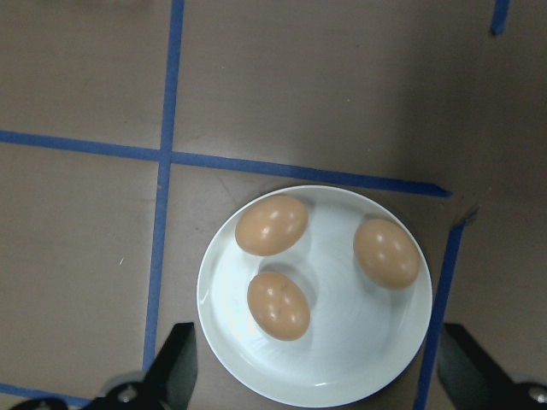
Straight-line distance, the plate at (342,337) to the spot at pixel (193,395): 143 millimeters.
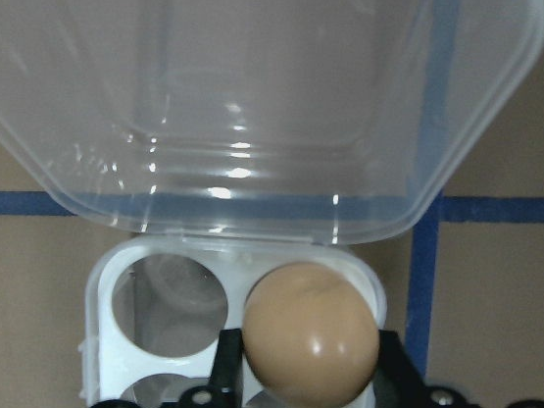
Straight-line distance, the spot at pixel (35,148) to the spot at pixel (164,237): 71 millimeters.
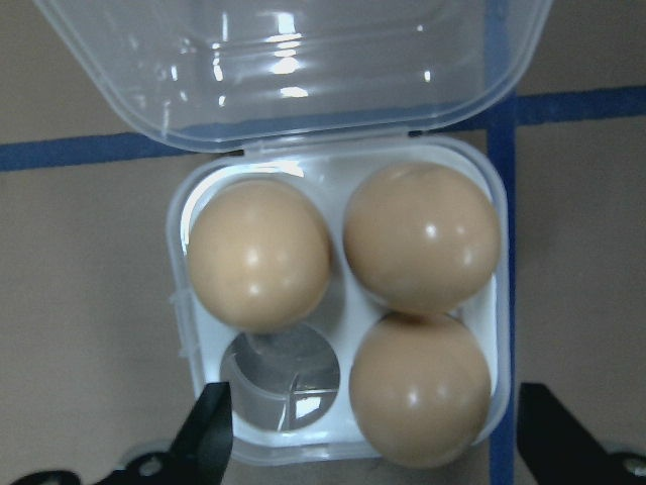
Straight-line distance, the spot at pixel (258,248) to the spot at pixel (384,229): 32 millimeters.
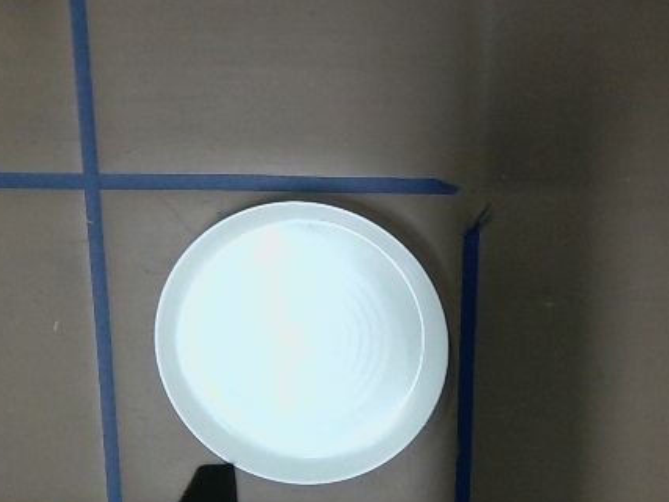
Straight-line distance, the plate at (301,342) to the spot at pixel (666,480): 258 millimeters.
